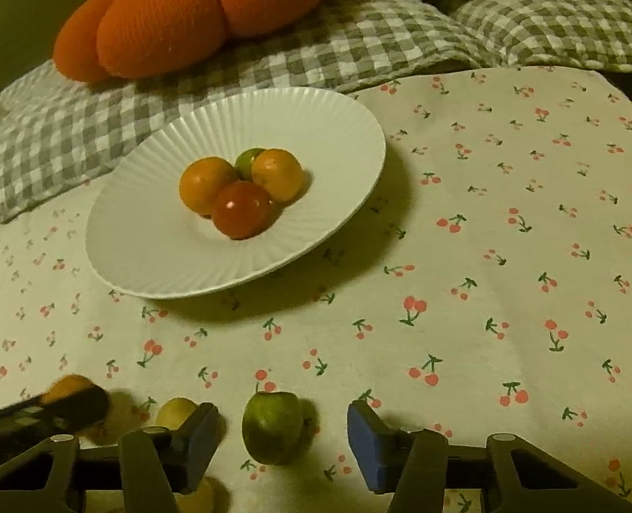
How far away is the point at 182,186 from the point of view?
0.28 metres

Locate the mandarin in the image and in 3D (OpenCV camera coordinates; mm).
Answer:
(69, 386), at (-118, 60, 171)

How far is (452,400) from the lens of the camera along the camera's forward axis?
0.18 m

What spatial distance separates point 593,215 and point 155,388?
0.941 feet

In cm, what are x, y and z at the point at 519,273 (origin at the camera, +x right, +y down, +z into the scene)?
(11.2, 0.7, 21.5)

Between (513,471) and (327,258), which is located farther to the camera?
(327,258)

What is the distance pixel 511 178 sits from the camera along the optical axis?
265 mm

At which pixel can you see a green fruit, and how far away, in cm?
(274, 426), 16.9 cm

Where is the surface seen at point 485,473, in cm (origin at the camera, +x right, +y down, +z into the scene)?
(3.8, 4.5, 7.7)

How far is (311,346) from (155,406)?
93 mm

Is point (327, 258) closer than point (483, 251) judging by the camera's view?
No

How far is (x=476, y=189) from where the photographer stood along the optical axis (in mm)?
266

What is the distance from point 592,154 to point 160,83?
39.1 centimetres

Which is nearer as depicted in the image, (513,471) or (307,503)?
(513,471)

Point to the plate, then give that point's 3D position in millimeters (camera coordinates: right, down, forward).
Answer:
(149, 253), at (-108, -4, 262)

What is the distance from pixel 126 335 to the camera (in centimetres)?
24.7

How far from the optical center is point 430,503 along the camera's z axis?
6.2cm

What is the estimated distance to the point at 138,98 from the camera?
38.1 cm

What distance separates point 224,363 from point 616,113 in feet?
1.17

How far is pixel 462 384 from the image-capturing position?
0.18 meters
